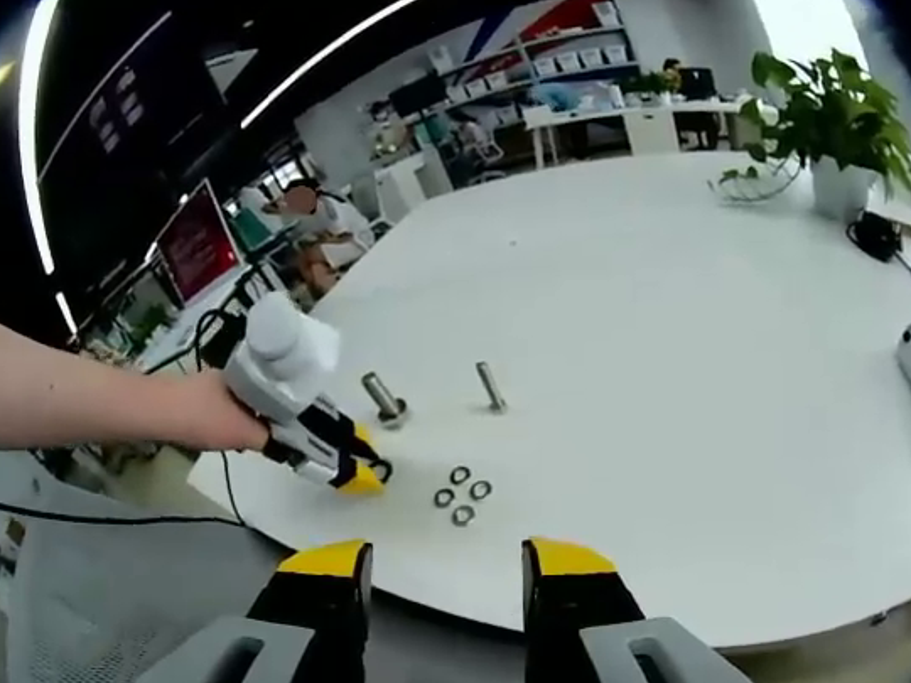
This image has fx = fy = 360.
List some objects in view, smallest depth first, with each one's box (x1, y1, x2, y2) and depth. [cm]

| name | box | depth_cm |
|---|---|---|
| metal bolt | [476, 361, 508, 413] | 34.1 |
| metal bolt | [361, 371, 407, 428] | 38.6 |
| white desk | [135, 263, 250, 371] | 65.5 |
| red display screen | [157, 182, 238, 302] | 69.7 |
| green potted plant | [132, 304, 174, 354] | 238.8 |
| white desk | [375, 147, 452, 224] | 329.1 |

